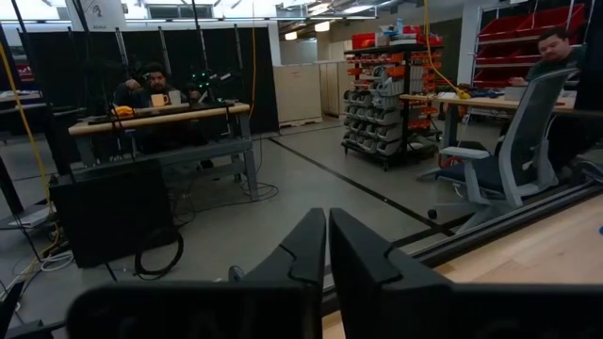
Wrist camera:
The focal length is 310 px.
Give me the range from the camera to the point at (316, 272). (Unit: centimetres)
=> 6.2
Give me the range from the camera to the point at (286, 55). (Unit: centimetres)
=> 561.3
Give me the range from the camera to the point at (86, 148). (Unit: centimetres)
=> 222.9
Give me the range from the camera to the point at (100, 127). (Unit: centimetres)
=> 211.0
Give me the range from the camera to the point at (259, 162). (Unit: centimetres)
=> 403.2
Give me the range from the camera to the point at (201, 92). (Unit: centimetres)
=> 274.5
